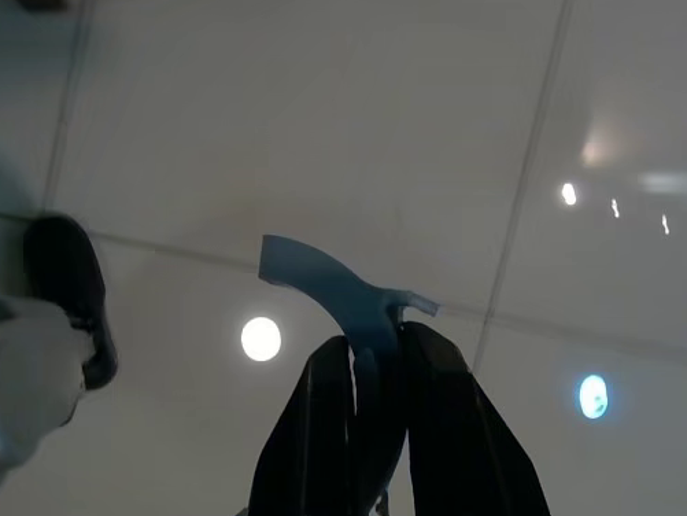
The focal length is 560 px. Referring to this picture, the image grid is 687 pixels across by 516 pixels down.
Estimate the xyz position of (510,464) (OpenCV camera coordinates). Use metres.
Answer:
(0.022, 0.027, 0.074)

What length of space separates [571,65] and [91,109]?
63.2 centimetres

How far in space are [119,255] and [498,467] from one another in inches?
23.87

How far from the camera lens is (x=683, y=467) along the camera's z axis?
0.913 m

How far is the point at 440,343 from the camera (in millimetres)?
92

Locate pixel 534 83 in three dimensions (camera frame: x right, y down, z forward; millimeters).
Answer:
(260, -239, 767)

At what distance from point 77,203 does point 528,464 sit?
61.3 centimetres

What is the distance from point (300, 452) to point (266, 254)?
0.042 metres

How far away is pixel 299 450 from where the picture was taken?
75mm

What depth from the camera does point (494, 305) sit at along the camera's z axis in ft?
2.534

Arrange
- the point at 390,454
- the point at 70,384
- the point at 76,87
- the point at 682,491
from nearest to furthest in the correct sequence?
the point at 390,454, the point at 70,384, the point at 76,87, the point at 682,491

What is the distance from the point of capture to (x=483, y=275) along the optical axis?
75.9 cm

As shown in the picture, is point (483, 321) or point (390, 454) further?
point (483, 321)

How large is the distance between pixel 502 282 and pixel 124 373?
1.644 feet

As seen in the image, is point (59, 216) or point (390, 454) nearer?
point (390, 454)

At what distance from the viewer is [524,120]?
0.763m

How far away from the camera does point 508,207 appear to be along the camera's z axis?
0.763m

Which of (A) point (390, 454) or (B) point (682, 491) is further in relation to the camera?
(B) point (682, 491)

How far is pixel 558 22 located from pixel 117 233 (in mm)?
645

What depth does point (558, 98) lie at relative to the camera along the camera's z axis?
784mm

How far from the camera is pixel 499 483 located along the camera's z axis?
7.1 centimetres

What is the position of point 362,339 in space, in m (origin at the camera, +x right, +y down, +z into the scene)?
(0.003, 0.014, 0.098)

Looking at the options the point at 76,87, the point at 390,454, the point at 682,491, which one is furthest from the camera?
the point at 682,491
